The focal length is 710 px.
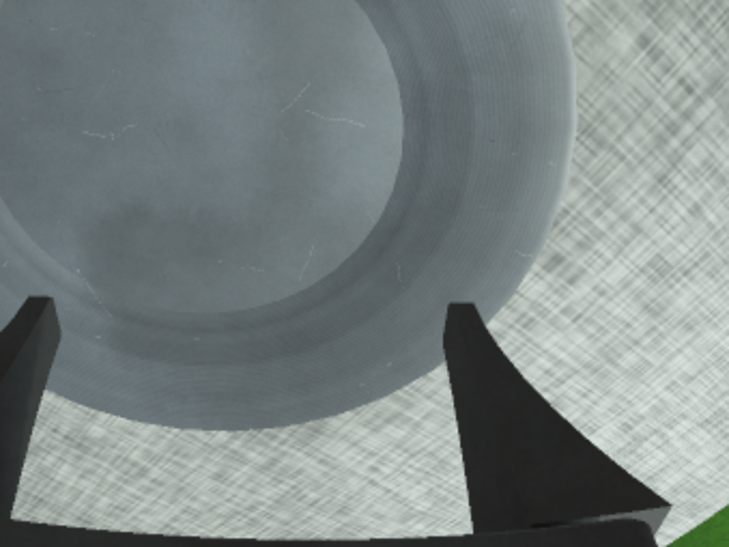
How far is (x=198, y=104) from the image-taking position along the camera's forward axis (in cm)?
21.6

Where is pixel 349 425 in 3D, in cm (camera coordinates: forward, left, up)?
(31.5, 0.6, -6.9)

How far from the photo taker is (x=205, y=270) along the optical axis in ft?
0.838

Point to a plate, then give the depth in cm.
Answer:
[203, 76], 21.1 cm

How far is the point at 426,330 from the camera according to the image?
10.36 inches

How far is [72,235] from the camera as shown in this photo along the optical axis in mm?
244

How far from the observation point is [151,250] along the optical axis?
0.249m

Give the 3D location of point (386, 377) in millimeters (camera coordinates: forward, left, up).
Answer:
(275, -9, -41)

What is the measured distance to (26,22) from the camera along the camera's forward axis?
0.195m

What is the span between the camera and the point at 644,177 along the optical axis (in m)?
0.245

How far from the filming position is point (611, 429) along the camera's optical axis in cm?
32.9

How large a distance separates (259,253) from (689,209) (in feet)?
0.542
